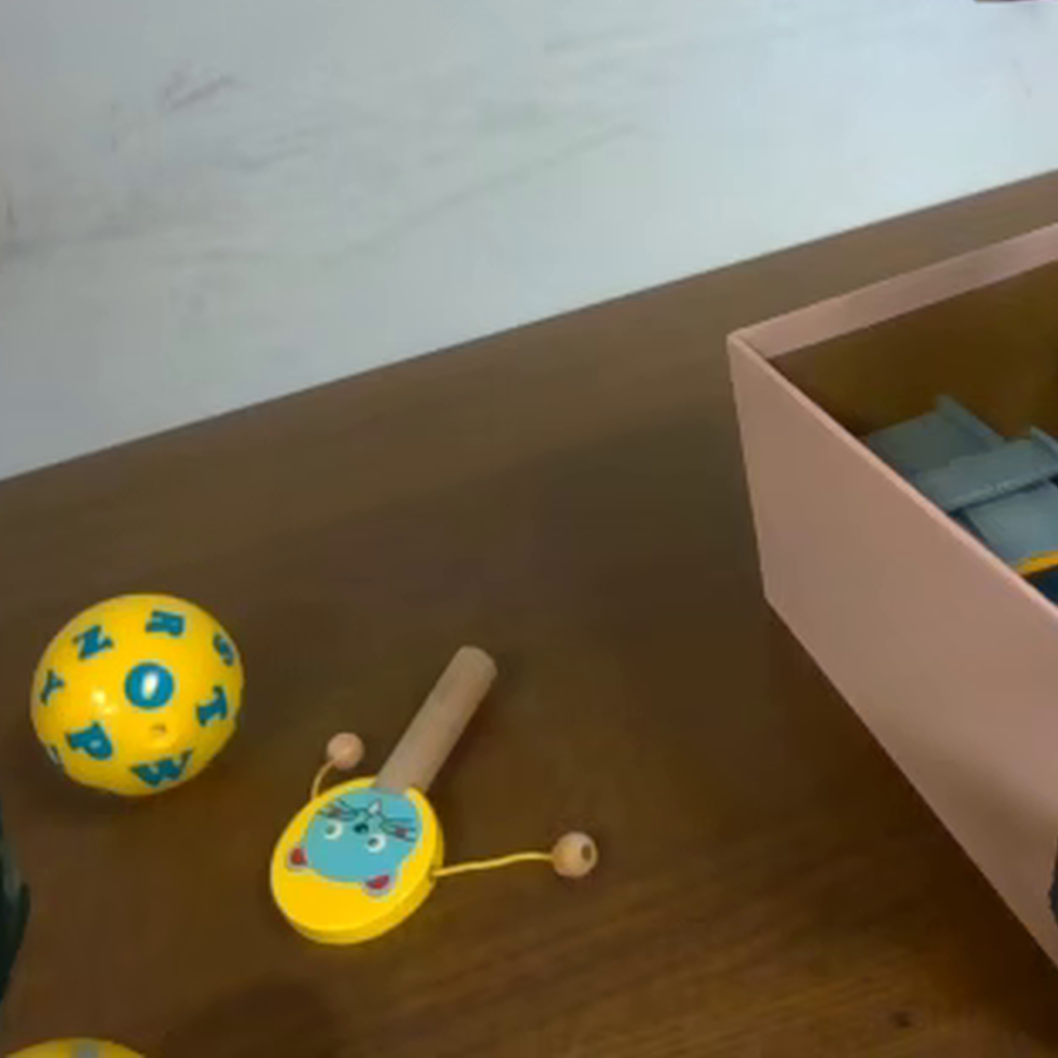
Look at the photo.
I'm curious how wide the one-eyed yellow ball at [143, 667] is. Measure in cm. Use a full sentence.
The one-eyed yellow ball at [143, 667] is approximately 6.1 cm in width.
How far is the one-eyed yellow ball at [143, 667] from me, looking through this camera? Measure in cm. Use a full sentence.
The one-eyed yellow ball at [143, 667] appears at a camera distance of 33.1 cm.
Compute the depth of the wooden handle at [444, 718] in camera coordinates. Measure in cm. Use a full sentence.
Along the camera's viewing axis, the wooden handle at [444, 718] is 34.6 cm out.
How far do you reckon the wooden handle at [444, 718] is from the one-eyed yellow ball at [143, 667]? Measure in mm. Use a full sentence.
The Euclidean distance from the wooden handle at [444, 718] to the one-eyed yellow ball at [143, 667] measures 93 mm.
